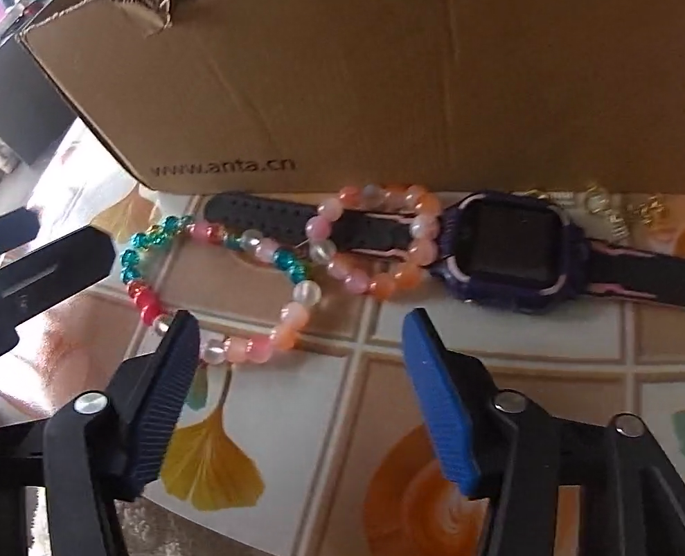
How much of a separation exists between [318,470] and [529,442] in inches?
3.01

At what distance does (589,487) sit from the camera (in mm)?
66

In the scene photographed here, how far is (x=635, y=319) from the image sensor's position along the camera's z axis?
0.126 metres

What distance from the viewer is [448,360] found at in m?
0.095

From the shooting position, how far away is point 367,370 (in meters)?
0.138

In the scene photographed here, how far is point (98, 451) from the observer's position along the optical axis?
6.4 centimetres

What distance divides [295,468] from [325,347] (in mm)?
43

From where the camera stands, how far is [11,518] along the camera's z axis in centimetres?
5.3

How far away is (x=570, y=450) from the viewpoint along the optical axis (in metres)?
0.070

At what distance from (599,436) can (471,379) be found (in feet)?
0.105

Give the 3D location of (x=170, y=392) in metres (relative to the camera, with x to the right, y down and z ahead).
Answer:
(-0.038, 0.027, 0.088)

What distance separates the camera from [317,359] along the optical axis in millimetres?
143

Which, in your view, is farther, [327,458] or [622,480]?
[327,458]

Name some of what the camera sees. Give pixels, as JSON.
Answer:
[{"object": "purple-cased smartwatch", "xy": [509, 253]}, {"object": "open cardboard box", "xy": [433, 52]}]

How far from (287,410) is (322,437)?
0.049 ft

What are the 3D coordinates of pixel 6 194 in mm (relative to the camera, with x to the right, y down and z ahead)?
(-1102, -233, 1060)

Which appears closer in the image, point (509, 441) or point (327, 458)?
point (509, 441)
